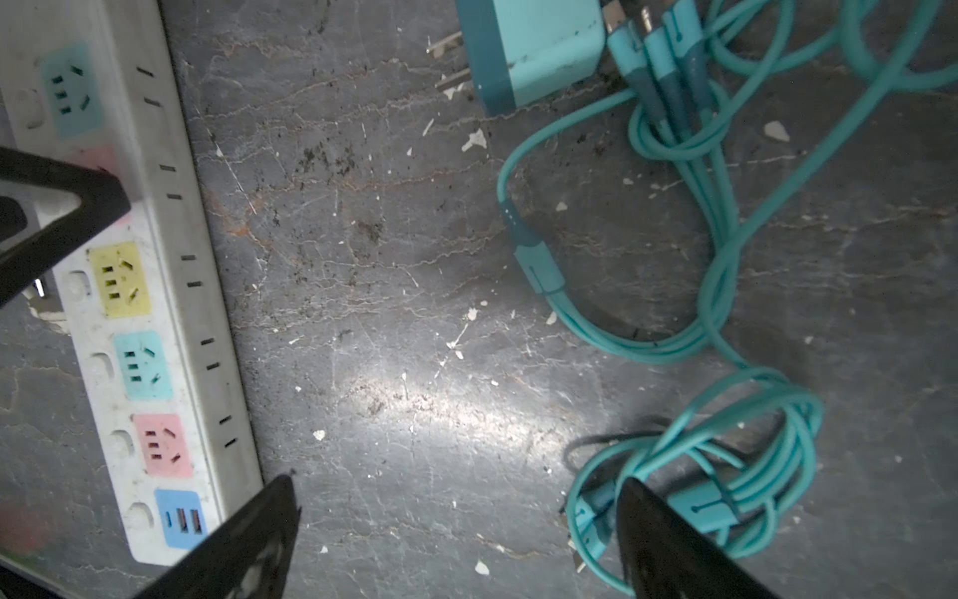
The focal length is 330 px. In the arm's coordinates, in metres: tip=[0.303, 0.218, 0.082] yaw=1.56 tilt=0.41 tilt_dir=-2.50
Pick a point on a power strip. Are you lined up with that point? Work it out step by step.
Power strip: pixel (130, 311)
Spot straight below the gripper: (492, 388)
Gap right in the picture ≈ -0.185 m
Gap up in the picture ≈ 0.033 m
Picture right, in the arm's axes = (cos(yaw), sin(yaw)) = (cos(1.56), sin(1.56)) = (0.011, 1.000)
Picture up, in the arm's axes = (-sin(yaw), cos(yaw)) = (-1.000, 0.011)
Move = gap right × picture right + gap up × picture up = -0.185 × (0.011, 1.000) + 0.033 × (-1.000, 0.011) = (-0.035, -0.185) m
New position = tip + move = (0.303, 0.218) + (-0.035, -0.185) = (0.268, 0.033) m
Distance to move = √((-0.035)² + (-0.185)²) = 0.188 m
Lined up (within 0.02 m)? 0.188 ≥ 0.02, so no
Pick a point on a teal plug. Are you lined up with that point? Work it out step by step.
Teal plug: pixel (549, 46)
Spot straight below the gripper: (492, 388)
Gap right in the picture ≈ 0.023 m
Gap up in the picture ≈ 0.124 m
Picture right, in the arm's axes = (cos(yaw), sin(yaw)) = (cos(1.56), sin(1.56)) = (0.011, 1.000)
Picture up, in the arm's axes = (-sin(yaw), cos(yaw)) = (-1.000, 0.011)
Move = gap right × picture right + gap up × picture up = 0.023 × (0.011, 1.000) + 0.124 × (-1.000, 0.011) = (-0.124, 0.024) m
New position = tip + move = (0.303, 0.218) + (-0.124, 0.024) = (0.179, 0.242) m
Distance to move = √((-0.124)² + 0.024²) = 0.126 m
Lined up (within 0.02 m)? 0.126 ≥ 0.02, so no
